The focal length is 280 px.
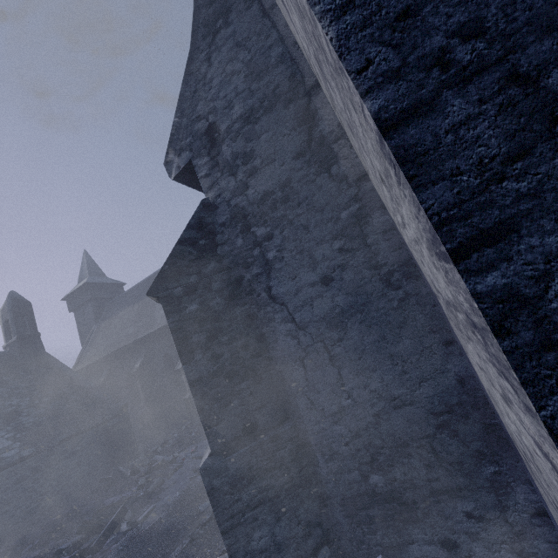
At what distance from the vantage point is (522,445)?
6.38ft

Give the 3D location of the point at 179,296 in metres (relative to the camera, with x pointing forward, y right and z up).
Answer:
(4.27, -1.53, -0.27)

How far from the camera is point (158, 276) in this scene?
4246 millimetres

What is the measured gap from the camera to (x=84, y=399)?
1567 cm

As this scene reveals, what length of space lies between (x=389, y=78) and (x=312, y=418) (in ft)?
12.9

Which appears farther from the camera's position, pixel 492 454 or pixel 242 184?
pixel 242 184

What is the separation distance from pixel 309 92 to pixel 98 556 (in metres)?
11.2

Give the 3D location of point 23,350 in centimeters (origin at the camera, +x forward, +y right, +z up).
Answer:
(1791, -1642, -462)

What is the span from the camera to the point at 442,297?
2223mm

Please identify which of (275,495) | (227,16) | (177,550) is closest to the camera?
(275,495)

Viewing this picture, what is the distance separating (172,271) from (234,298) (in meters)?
1.04

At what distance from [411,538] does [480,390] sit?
6.68ft

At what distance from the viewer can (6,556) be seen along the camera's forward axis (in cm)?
814

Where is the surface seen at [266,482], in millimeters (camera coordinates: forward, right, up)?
(3787, -172, -2763)

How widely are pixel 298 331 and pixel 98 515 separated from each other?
9.36 meters

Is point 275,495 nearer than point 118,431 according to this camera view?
Yes

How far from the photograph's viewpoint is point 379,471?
3555mm

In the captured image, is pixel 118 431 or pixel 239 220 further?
pixel 118 431

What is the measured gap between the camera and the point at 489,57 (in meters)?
1.06

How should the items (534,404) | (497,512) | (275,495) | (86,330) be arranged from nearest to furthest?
(534,404)
(497,512)
(275,495)
(86,330)

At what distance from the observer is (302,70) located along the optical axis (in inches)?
160

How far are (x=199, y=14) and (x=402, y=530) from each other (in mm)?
8372

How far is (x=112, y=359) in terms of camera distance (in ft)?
74.2
